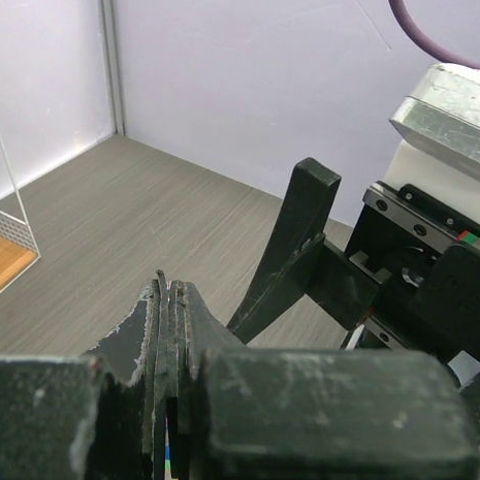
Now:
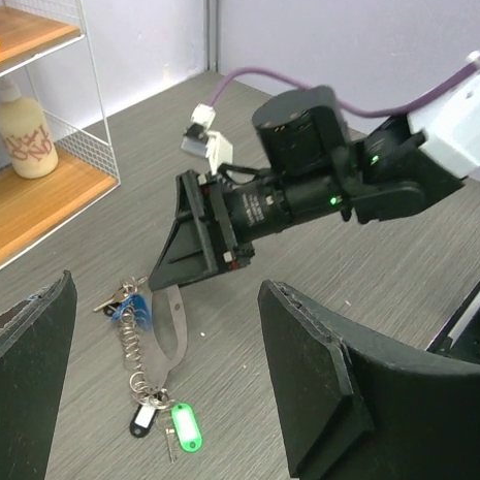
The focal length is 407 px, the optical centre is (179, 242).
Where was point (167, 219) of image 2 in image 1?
[88, 289]
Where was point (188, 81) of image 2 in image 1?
[98, 145]
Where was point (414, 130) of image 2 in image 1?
hidden
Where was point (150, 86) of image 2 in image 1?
[61, 153]
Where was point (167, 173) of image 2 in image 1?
[85, 242]
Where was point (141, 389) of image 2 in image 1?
hidden
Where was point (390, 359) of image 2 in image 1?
on the gripper
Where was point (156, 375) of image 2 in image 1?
hidden
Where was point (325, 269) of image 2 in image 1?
hidden
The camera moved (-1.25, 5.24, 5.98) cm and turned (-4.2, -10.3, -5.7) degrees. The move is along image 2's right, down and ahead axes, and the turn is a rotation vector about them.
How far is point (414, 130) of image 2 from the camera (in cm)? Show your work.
Match in image 1: hidden, so can't triangulate
Depth ~ 31.0 cm
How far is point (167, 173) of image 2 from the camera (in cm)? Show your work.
Match in image 1: (85, 242)
Lens distortion: small
Without the rotation = (85, 242) rotated by (4.2, 10.3, 5.7) degrees = (161, 207)
Disparity in y = 207 - 173 = 34 px
Pixels from centre = 207 - 242 = -35 px
Depth = (focal length * move down - pixels from centre * move ahead) / disparity = (407 * 5.24 - (-35) * 5.98) / 34 = (2132.68 - (-209.3)) / 34 = 2341.98 / 34 = 68.9 cm
